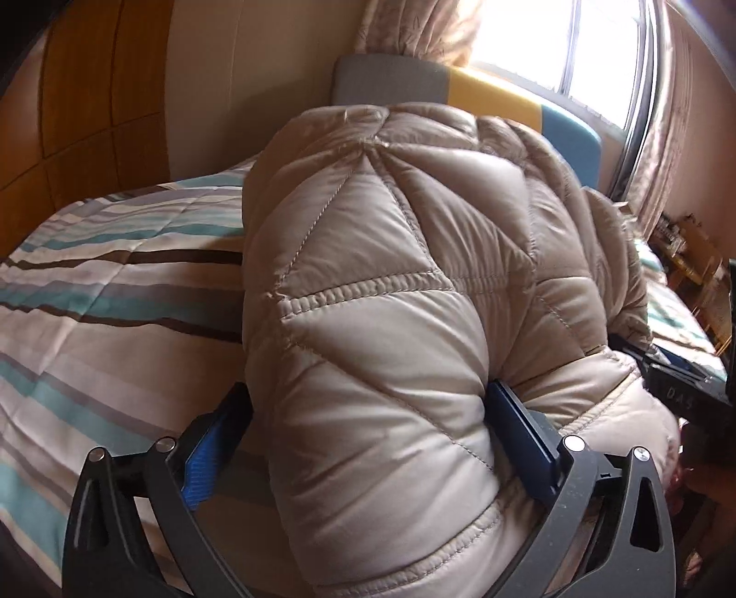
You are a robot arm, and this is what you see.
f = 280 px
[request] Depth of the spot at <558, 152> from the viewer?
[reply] approx. 78.1 cm
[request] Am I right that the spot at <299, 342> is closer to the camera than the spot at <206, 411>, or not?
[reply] yes
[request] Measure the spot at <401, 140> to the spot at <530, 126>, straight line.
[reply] approx. 100.2 cm
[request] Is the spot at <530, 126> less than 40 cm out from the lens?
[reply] no
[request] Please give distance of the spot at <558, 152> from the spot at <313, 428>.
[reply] approx. 119.6 cm
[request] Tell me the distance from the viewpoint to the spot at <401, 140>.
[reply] approx. 13.6 cm
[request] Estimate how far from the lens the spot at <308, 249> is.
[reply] approx. 10.2 cm
